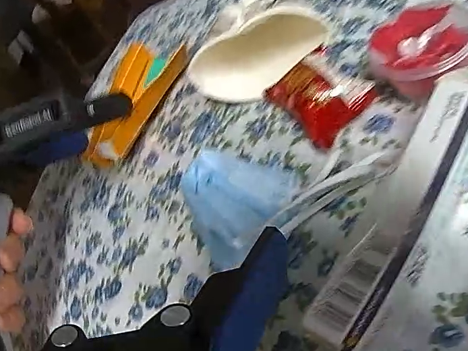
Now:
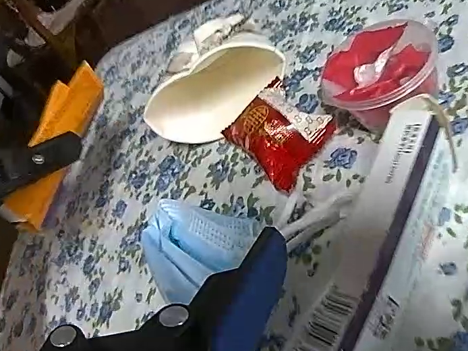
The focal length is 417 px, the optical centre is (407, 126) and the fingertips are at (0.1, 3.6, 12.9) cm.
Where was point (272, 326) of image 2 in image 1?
[300, 278]
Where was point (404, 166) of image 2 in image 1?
[448, 128]
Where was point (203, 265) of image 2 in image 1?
[242, 208]
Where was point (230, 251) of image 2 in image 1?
[269, 200]
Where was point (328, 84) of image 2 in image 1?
[374, 53]
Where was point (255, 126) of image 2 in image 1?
[299, 88]
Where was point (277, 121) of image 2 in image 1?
[320, 86]
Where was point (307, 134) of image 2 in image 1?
[348, 100]
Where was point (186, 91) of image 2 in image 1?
[229, 52]
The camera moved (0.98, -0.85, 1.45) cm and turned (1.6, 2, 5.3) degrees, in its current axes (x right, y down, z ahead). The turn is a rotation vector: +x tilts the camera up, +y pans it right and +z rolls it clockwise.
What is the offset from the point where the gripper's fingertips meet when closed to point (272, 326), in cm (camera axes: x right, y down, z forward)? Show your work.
In image 1: (300, 278)
Lens distortion: too large to triangulate
Estimated depth ≈ 15.0 cm
Right of the camera ≈ -5.5 cm
Down from the camera ≈ 8.1 cm
Offset = (right, down, depth) − fingertips = (-5.5, 8.1, 15.0) − (0.1, 3.6, 12.9) = (-5.6, 4.5, 2.1) cm
Between the fingers? no
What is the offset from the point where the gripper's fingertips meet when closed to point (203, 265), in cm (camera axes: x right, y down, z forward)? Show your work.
In image 1: (242, 208)
Lens distortion: too large to triangulate
Estimated depth ≈ 14.5 cm
Right of the camera ≈ -8.1 cm
Down from the camera ≈ 5.5 cm
Offset = (right, down, depth) − fingertips = (-8.1, 5.5, 14.5) − (0.1, 3.6, 12.9) = (-8.2, 1.9, 1.6) cm
Between the fingers? no
